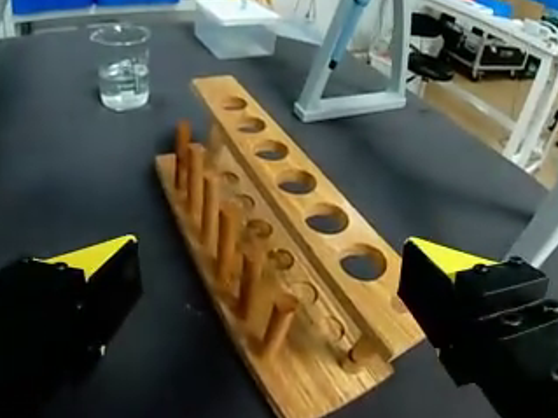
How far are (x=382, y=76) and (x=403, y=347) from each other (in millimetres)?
509

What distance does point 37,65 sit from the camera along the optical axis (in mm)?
431

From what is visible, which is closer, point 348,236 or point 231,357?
point 348,236

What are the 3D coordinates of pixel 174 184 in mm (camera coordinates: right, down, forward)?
(-84, -18, 289)

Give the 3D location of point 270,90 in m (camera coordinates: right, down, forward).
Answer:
(-0.011, -0.154, 0.461)

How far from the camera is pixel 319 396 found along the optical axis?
0.182 m

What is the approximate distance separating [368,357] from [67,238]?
21.8 cm

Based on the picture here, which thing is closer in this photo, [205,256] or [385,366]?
[385,366]

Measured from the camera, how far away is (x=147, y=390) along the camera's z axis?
18.3 centimetres

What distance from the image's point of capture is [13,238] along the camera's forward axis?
23.2 centimetres

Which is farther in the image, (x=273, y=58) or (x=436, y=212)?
(x=273, y=58)

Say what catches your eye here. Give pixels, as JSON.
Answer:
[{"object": "beaker", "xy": [121, 67]}]

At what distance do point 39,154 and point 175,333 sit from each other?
0.744 ft

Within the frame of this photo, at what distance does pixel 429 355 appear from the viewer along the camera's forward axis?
0.716ft

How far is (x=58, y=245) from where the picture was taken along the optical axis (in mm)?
239

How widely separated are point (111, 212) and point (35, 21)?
80.96 inches

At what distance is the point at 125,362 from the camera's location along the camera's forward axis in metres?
0.192

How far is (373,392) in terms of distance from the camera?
19.9 centimetres
